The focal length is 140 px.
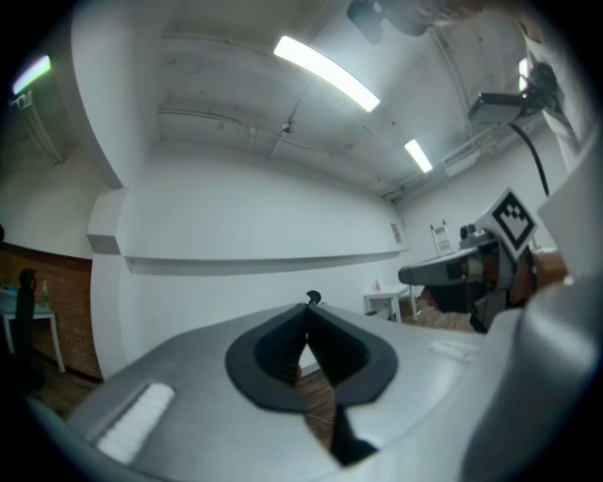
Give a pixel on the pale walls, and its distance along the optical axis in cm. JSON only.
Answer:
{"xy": [264, 206], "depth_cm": 167.7}

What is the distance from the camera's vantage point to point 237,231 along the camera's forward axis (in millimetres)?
1426

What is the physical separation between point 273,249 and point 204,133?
1.82 metres

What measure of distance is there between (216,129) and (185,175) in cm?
74.7

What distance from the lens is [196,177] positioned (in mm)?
1360

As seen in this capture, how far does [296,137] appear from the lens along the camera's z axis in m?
1.93

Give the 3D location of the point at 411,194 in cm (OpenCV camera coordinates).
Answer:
(315.1, -127.5, 343.6)

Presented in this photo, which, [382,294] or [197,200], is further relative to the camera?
[382,294]

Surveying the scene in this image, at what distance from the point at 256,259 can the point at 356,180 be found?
2578 mm

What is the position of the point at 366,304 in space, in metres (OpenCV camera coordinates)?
(1.060, 1.102, 2.099)

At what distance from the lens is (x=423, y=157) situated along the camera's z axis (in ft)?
5.98

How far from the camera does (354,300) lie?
79.93 inches

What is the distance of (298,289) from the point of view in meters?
1.70

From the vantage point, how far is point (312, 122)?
1716 millimetres

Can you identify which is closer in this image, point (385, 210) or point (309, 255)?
point (309, 255)

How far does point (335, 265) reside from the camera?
208.7cm

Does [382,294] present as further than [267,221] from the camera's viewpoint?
Yes

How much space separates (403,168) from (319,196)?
2.34m
